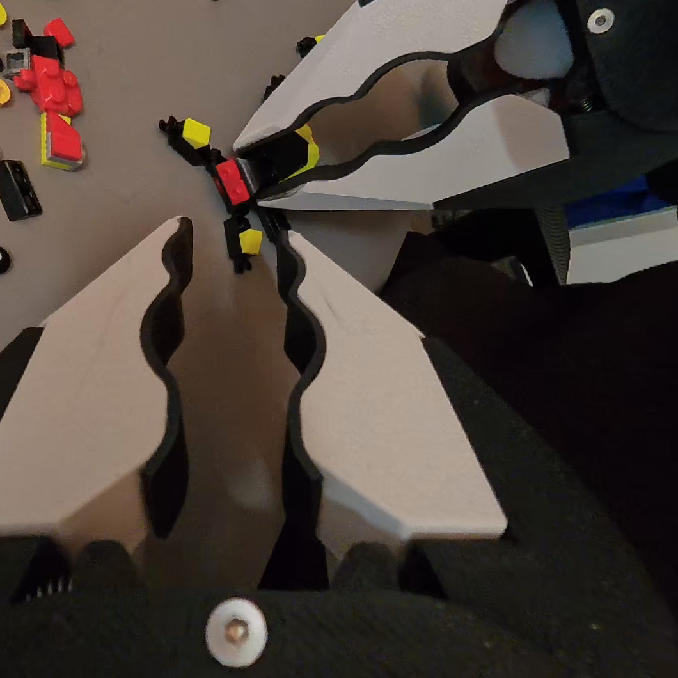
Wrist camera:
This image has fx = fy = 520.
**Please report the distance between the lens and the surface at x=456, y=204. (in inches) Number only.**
6.8

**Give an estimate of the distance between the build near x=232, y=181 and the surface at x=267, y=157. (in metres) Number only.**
0.020

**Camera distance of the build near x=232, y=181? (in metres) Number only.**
0.182

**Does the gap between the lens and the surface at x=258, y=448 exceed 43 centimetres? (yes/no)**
no

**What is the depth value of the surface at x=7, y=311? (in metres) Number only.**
0.123

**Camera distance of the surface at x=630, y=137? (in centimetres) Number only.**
15.7

